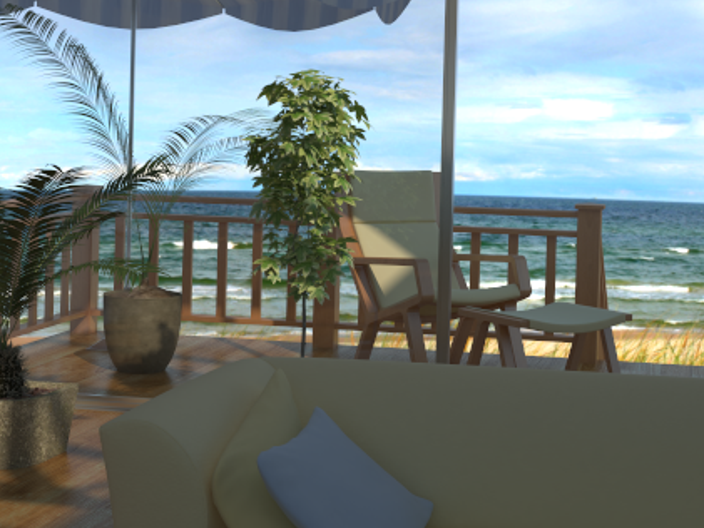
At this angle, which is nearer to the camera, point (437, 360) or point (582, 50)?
point (437, 360)

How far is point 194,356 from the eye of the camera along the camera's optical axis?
6.15m

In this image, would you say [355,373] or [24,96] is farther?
[24,96]

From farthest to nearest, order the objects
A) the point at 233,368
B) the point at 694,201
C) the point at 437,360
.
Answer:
1. the point at 694,201
2. the point at 437,360
3. the point at 233,368

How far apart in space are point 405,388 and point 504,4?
356 inches

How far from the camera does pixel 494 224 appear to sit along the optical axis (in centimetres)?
1225

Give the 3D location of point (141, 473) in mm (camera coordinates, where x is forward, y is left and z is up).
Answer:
(2835, 396, -392)

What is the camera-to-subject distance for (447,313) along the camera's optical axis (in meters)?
5.87

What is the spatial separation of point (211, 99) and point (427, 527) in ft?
10.1

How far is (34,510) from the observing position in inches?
183

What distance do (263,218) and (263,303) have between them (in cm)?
70

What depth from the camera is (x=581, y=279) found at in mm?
7682

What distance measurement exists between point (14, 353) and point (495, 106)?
24.5 feet

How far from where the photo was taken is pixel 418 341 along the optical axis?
5931 mm

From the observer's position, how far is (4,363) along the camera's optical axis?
523 cm

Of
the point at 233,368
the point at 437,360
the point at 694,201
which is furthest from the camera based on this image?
the point at 694,201

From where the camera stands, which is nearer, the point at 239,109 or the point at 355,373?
the point at 355,373

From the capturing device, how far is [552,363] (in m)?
7.69

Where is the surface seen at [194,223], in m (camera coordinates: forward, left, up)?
(6.10, 0.64, 0.17)

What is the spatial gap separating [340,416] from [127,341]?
2.94m

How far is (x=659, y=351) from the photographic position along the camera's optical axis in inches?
480

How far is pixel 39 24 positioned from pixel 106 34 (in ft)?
0.99

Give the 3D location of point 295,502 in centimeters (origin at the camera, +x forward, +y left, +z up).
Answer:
(281, 11, -44)
